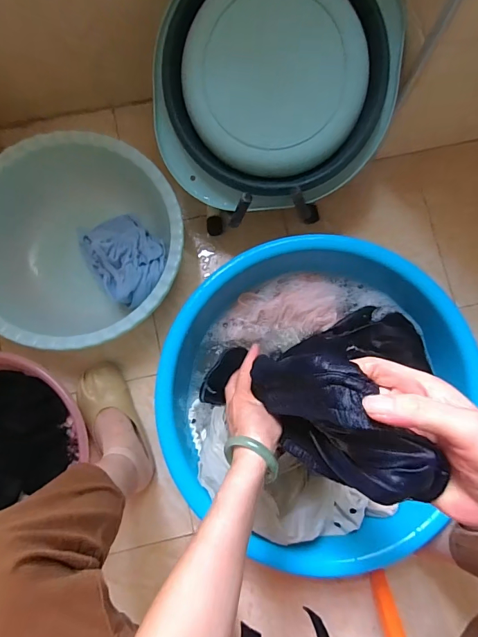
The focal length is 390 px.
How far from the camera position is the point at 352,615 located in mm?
708

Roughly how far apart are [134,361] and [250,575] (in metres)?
0.449

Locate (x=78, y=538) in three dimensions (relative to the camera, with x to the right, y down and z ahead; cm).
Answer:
(-15.0, 20.7, 37.0)

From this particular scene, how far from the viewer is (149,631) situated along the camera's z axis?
0.992 ft

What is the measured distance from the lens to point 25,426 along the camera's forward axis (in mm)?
610

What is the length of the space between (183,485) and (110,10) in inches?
31.24

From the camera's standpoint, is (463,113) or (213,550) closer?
(213,550)

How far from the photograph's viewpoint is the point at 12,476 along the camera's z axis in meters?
0.580

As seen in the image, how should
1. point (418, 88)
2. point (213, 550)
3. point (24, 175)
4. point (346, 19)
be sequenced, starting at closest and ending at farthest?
point (213, 550)
point (346, 19)
point (418, 88)
point (24, 175)

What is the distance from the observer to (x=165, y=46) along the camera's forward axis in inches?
22.85

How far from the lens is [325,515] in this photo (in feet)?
1.810

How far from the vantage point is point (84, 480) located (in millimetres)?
491

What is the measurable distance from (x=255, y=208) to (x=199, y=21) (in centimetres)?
27.0

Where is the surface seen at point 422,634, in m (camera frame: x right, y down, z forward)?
(0.318, 0.546, 0.651)

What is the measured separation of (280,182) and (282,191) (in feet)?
0.120

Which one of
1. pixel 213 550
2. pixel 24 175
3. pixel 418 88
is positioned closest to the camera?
pixel 213 550

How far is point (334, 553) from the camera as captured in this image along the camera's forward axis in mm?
544

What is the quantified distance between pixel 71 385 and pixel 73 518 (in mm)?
464

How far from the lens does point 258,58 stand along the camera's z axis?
0.563 m

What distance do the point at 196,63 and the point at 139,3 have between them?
0.209 m

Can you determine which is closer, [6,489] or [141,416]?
[6,489]

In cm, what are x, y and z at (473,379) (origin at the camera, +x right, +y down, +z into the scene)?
(35.7, 9.2, 57.2)
